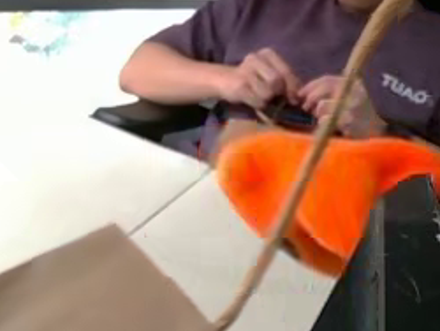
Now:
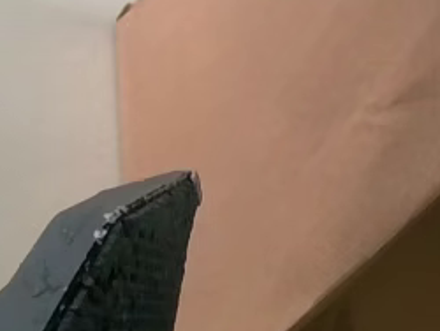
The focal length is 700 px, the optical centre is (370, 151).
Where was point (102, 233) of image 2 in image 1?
on the gripper
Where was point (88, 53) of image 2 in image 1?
out of view
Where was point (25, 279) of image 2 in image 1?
on the gripper
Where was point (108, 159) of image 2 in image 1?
out of view
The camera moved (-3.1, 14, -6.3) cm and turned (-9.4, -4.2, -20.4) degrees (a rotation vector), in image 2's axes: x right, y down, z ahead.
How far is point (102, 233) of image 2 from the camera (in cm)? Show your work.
Match in image 1: it moves with the camera, so can't triangulate
Estimated depth ≈ 7.2 cm
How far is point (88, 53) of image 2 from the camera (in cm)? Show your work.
Match in image 1: out of view, so can't triangulate
Estimated depth ≈ 29.5 cm
